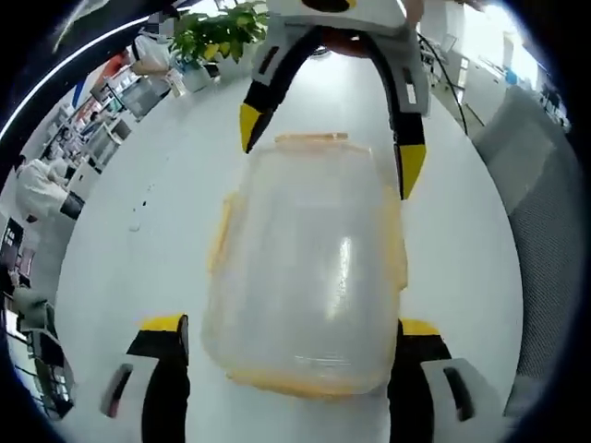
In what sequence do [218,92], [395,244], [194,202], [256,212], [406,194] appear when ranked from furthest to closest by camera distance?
[218,92], [194,202], [256,212], [395,244], [406,194]

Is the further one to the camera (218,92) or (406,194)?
(218,92)

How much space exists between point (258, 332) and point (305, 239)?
97mm

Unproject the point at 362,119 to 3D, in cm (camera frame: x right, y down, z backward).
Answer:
(11.3, -17.6, -26.4)

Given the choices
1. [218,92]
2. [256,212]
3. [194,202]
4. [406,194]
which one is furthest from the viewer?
[218,92]

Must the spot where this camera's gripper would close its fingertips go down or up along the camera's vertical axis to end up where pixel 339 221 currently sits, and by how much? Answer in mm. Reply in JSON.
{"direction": "up", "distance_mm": 58}

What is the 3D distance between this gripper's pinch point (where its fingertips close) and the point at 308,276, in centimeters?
4.8

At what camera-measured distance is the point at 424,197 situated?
0.601 ft

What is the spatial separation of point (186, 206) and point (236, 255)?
0.124 metres

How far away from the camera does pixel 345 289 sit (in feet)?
0.509

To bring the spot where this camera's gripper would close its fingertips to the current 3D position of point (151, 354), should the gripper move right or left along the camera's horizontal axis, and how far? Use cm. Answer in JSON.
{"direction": "left", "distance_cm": 5.8}

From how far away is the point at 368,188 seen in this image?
0.659 ft

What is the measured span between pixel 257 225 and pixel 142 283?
19.2 cm

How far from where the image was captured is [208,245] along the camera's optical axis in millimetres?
213

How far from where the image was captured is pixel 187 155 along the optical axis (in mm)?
319

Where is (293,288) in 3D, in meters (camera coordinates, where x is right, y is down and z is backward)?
(0.001, 0.052, -0.167)

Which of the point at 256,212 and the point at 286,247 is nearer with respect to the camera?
the point at 286,247

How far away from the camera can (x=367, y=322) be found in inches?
5.46

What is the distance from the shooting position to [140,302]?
0.196 meters

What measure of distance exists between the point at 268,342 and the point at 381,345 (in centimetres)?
9.5

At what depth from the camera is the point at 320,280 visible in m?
0.164

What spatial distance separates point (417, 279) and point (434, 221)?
0.069 meters

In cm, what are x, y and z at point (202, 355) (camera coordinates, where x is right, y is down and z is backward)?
(-9.1, 12.9, -15.4)

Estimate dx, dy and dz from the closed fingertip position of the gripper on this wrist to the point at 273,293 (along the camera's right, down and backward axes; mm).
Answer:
(-14, 7, -44)

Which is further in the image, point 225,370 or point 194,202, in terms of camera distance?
point 194,202

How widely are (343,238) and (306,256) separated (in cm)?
3.9

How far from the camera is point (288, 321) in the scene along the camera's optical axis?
0.153 m
